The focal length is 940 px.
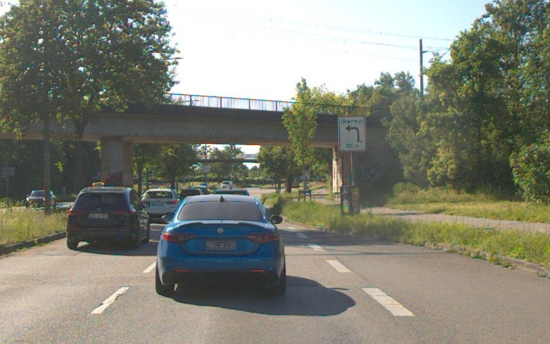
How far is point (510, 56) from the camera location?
5777cm

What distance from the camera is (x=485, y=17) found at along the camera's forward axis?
66.2m

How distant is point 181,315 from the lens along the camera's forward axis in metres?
11.8

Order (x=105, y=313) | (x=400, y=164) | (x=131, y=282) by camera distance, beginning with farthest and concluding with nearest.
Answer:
1. (x=400, y=164)
2. (x=131, y=282)
3. (x=105, y=313)

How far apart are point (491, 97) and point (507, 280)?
141 ft

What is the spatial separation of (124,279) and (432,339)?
7689mm

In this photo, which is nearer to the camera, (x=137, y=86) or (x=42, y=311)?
(x=42, y=311)

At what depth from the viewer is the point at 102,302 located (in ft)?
41.2

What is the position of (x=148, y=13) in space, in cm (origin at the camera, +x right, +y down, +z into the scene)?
(-542, -642, 3995)

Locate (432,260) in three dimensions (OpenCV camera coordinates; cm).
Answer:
(337, 180, 2000)

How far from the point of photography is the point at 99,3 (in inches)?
1576

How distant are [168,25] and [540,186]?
56.7 ft

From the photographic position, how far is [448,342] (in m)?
9.52

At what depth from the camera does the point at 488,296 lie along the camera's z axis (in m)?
13.4

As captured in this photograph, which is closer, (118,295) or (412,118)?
(118,295)

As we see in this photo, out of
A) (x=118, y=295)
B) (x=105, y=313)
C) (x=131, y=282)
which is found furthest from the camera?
(x=131, y=282)

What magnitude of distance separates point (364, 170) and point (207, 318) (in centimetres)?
6002

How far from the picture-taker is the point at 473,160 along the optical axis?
192 feet

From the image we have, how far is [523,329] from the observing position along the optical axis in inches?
407

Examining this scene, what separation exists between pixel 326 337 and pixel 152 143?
187 ft

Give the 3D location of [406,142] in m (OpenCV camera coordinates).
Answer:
(8.89, -1.89, 63.30)

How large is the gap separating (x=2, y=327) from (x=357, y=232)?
2086 centimetres

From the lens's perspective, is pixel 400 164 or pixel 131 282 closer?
pixel 131 282
